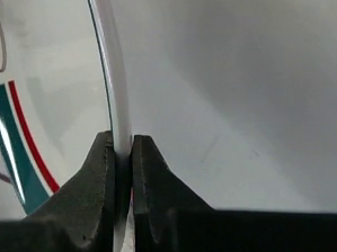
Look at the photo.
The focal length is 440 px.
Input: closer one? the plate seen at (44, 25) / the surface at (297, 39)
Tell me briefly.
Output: The plate seen at (44, 25), by the look of it.
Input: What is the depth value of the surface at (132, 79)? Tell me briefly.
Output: The camera is 17.8 in from the surface at (132, 79).
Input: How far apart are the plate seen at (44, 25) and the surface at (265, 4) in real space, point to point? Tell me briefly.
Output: 7.5 in
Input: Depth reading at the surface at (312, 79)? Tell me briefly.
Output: Looks like 12.3 in.
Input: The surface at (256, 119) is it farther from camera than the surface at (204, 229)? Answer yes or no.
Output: Yes.
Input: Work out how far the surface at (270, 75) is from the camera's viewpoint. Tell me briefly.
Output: 13.3 in.
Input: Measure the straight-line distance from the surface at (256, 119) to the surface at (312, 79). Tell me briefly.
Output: Looks like 2.2 in.
